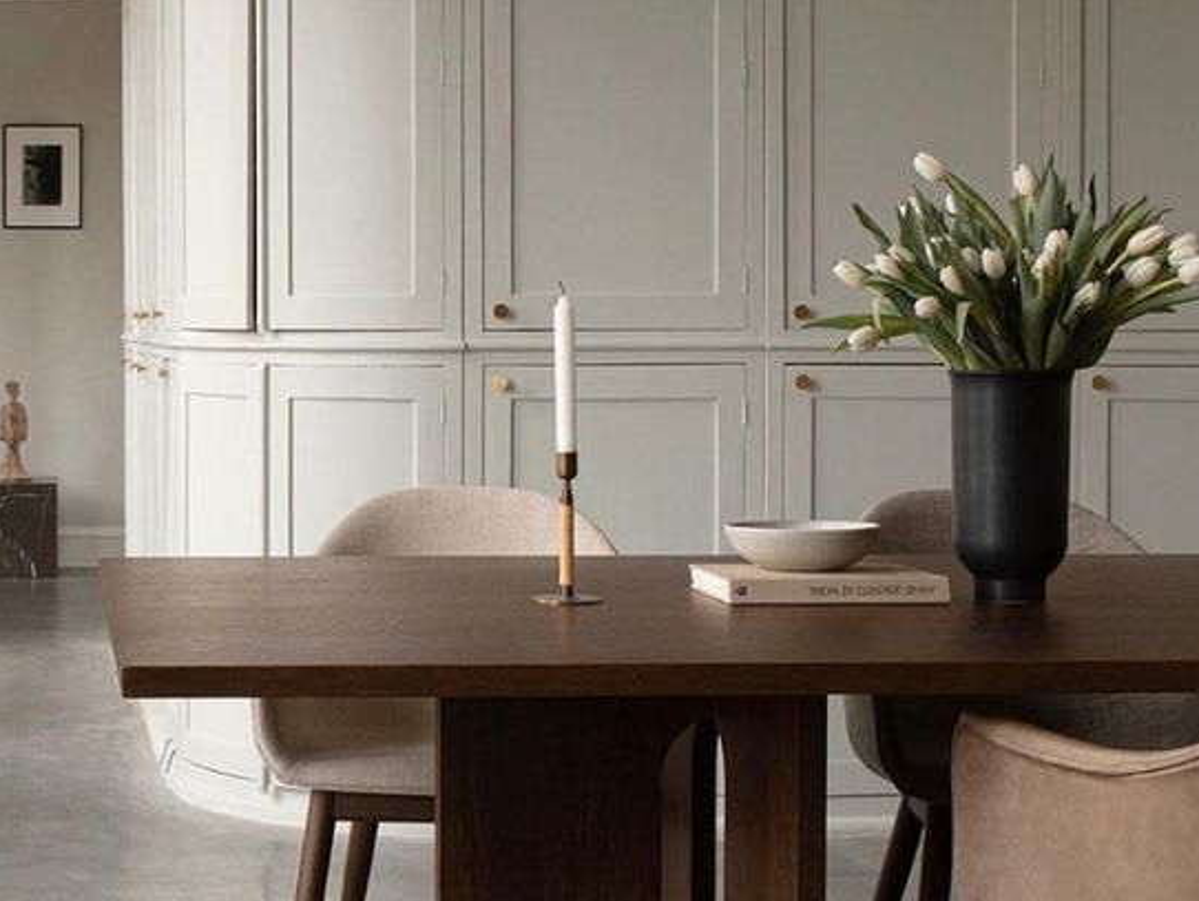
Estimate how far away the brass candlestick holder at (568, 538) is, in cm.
259.0
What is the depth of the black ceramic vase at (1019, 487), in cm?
256.4
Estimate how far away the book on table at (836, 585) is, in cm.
254.5
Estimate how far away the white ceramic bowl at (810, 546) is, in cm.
265.6
